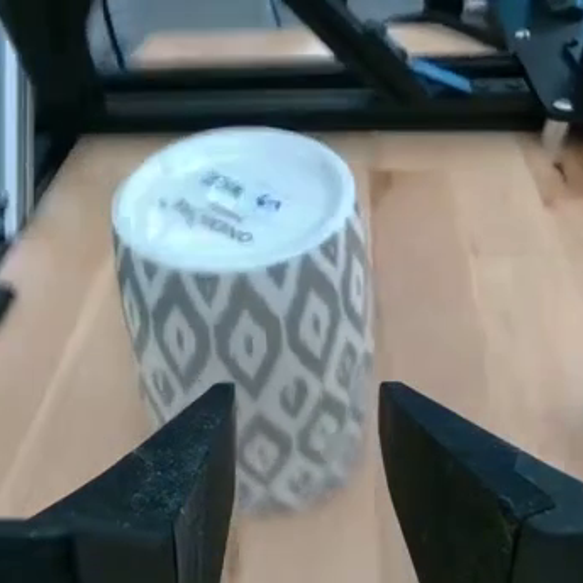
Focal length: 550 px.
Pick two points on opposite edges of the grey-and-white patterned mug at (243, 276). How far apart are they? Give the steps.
Real size ≈ 12.4 cm
Edges: (232, 129), (262, 515)
Size in the image = √((262 - 232)² + (515 - 129)²) = 387 px
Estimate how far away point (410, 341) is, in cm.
23.5
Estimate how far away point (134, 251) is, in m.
0.131
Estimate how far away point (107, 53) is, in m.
0.421
